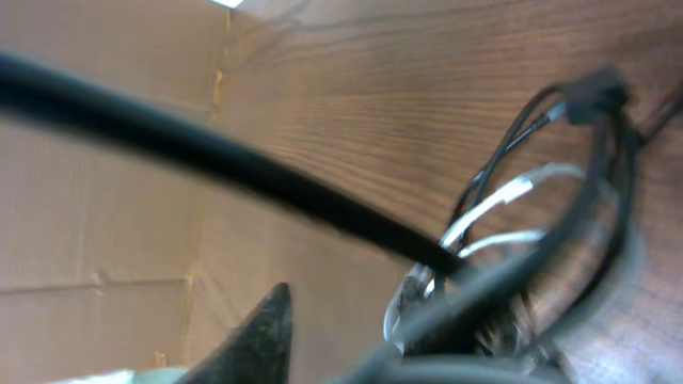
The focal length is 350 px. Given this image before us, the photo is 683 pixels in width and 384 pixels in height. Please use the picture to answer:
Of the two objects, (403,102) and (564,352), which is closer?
(564,352)

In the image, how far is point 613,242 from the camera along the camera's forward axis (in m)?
0.16

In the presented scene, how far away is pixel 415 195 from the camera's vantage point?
10.56 inches

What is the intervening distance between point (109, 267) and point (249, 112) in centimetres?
44.5

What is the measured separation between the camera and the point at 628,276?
15.9cm

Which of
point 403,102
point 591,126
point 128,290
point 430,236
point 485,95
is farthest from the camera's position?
point 128,290

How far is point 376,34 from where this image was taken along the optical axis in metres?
0.33

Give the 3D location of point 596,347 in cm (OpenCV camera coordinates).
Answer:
(12.5, 7.6, 16.6)

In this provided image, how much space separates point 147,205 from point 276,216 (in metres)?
0.41

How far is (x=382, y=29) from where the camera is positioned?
12.56 inches

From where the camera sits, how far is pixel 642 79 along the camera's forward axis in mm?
161

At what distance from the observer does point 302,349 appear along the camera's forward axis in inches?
15.09

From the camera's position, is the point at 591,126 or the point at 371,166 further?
the point at 371,166

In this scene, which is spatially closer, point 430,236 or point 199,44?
point 430,236

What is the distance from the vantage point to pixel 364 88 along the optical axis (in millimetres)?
332

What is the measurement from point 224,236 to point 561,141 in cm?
56.0

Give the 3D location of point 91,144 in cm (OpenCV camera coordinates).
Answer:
(-46.4, -8.6, 64.4)

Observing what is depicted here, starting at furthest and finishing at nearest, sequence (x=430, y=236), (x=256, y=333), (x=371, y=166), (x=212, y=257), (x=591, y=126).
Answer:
(x=212, y=257)
(x=371, y=166)
(x=430, y=236)
(x=591, y=126)
(x=256, y=333)

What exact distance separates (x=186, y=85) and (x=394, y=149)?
0.58 m

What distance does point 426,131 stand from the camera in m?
0.27

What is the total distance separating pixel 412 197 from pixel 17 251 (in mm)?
734

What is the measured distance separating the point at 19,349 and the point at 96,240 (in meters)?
0.24

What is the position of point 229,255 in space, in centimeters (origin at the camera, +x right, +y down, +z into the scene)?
(-18.7, 11.2, 59.8)
